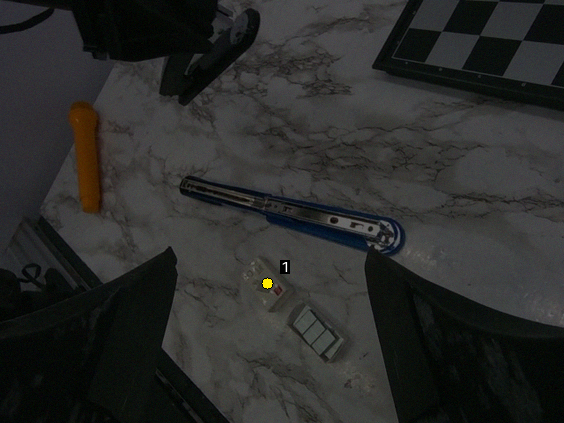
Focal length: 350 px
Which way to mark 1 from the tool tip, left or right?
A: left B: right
A
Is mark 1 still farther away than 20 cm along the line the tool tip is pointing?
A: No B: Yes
A
